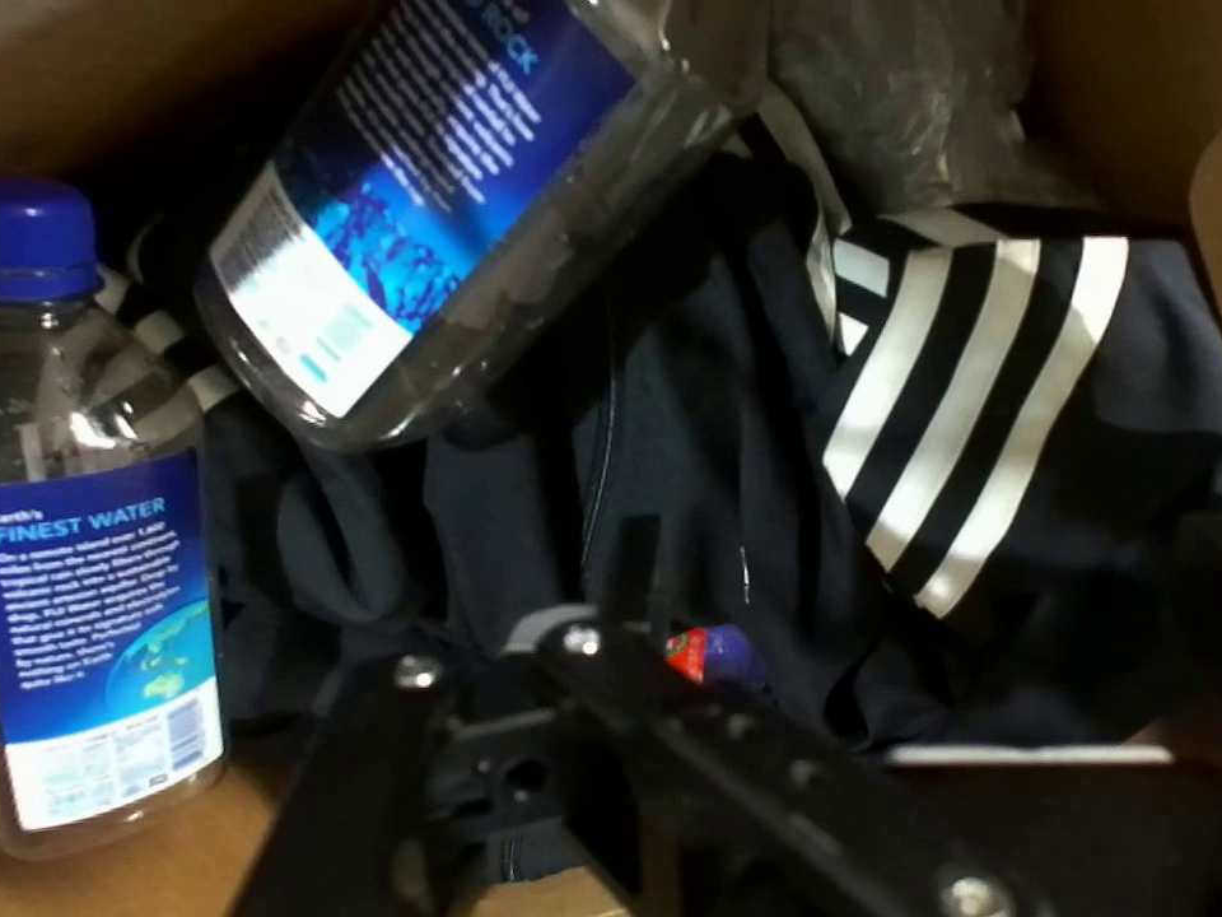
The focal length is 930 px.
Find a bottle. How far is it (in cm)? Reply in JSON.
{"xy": [68, 558], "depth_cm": 22.0}
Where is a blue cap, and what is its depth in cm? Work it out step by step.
Location: (12, 224)
Edge pixels: (15, 177), (15, 303)
Apparent size = 303 - 177 = 126 px
Actual size ≈ 2.8 cm
Distance from the camera = focal length · actual size / apparent size = 930 · 2.8 / 126 = 20.7 cm
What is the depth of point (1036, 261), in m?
0.211
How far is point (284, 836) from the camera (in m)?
0.084
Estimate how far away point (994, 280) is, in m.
0.208
